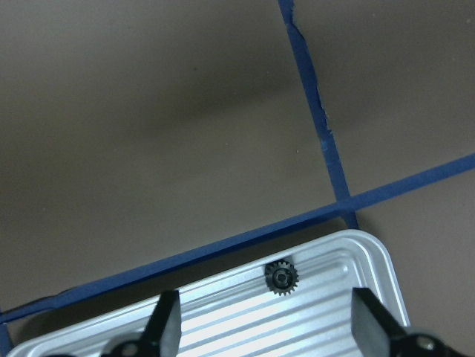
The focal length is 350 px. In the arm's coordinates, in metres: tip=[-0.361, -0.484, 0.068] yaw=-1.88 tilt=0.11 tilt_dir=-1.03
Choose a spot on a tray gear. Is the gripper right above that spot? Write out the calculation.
Tray gear: pixel (281, 277)
Going straight down, the gripper lands at: (251, 268)
Gap right in the picture ≈ 0.019 m
Gap up in the picture ≈ -0.008 m
Picture right, in the arm's axes = (cos(yaw), sin(yaw)) = (cos(-1.88), sin(-1.88)) = (-0.304, -0.953)
Picture up, in the arm's axes = (-sin(yaw), cos(yaw)) = (0.953, -0.304)
Move = gap right × picture right + gap up × picture up = 0.019 × (-0.304, -0.953) + (-0.008) × (0.953, -0.304) = (-0.013, -0.016) m
Goal = tip + move = (-0.361, -0.484) + (-0.013, -0.016) = (-0.374, -0.500) m
Distance to move = √((-0.013)² + (-0.016)²) = 0.021 m
Lined up (within 0.02 m)? 0.021 ≥ 0.02, so no
